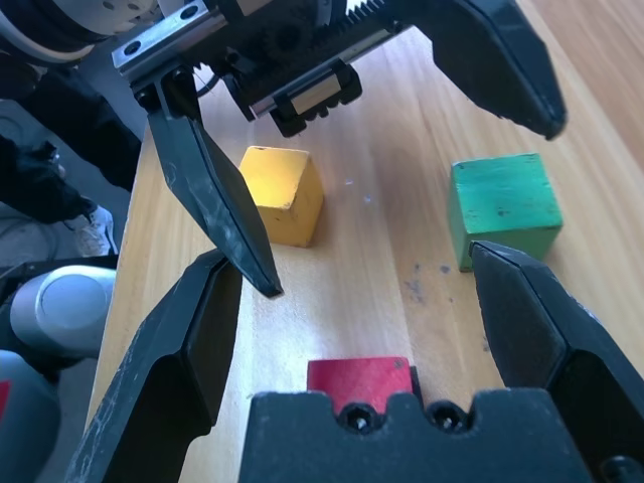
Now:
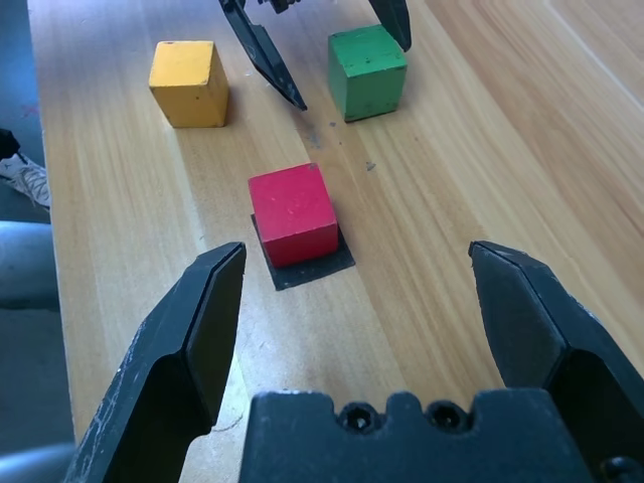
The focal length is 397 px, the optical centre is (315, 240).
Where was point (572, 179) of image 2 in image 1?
out of view
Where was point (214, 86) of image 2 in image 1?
[302, 205]
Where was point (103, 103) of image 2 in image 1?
hidden
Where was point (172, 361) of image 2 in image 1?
on the gripper
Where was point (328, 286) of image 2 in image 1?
out of view
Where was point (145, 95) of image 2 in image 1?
hidden
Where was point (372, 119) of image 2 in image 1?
hidden
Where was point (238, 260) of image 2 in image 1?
on the gripper
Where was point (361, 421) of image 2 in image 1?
on the gripper
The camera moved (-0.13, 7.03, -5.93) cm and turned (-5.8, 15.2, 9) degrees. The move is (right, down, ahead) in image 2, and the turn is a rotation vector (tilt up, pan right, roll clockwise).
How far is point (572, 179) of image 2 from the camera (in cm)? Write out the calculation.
Same point in image 1: out of view, so can't triangulate
Estimated depth ~ 25.6 cm
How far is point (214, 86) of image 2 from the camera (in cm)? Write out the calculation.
Same point in image 1: (302, 205)
Lens distortion: small
Corrected for the turn = (302, 205) rotated by (5.8, -15.2, -9) degrees = (183, 173)
Disparity in y = 173 - 86 = 87 px
Pixels from centre = 173 - 240 = -67 px
Depth = (focal length * move down - pixels from centre * move ahead) / disparity = (397 * 7.03 - (-67) * (-5.93)) / 87 = (2790.91 - 397.31) / 87 = 2393.6 / 87 = 27.5 cm
